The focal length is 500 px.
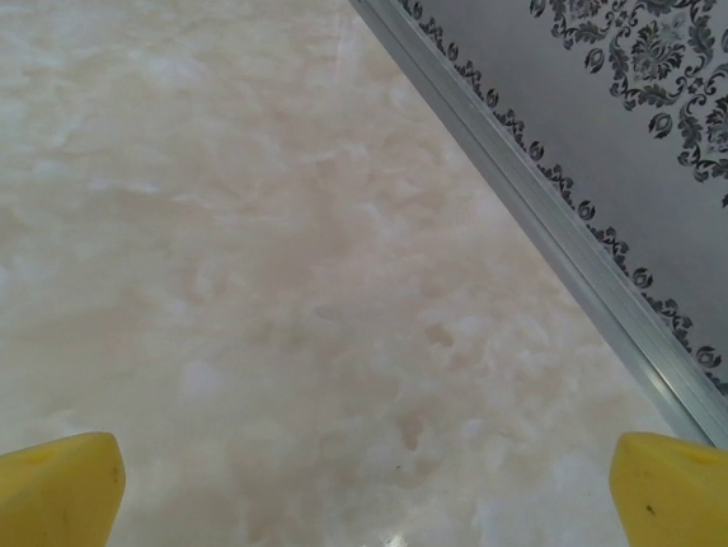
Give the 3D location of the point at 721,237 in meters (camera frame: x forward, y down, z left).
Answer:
(0.254, -0.019, -0.184)

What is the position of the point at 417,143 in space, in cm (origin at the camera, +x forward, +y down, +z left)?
(30.5, -8.0, -3.3)

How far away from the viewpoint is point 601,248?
1.003ft

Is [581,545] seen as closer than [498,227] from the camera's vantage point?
Yes

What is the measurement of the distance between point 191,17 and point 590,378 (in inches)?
12.73

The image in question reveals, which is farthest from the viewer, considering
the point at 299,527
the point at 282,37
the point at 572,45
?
the point at 282,37

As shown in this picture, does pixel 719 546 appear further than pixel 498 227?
No

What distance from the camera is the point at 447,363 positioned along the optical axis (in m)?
0.233

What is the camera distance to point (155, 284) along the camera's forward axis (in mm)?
225

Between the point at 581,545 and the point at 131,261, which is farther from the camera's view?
the point at 131,261

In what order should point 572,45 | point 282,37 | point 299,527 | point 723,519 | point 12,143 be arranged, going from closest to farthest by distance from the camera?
point 723,519
point 299,527
point 12,143
point 572,45
point 282,37

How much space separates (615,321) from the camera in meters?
0.267

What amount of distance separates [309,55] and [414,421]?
24.2 cm

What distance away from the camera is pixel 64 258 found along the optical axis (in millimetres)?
222

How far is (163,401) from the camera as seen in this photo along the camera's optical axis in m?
0.200

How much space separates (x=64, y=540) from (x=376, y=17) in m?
0.386

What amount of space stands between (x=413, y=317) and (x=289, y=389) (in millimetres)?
69

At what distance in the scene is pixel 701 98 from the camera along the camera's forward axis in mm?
247

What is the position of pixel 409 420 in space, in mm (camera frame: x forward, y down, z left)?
(216, 63, -20)

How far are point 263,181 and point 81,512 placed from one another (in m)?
0.205

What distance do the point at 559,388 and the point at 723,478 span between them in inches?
6.87

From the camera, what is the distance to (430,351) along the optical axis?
235 mm

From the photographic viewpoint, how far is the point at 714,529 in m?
0.068
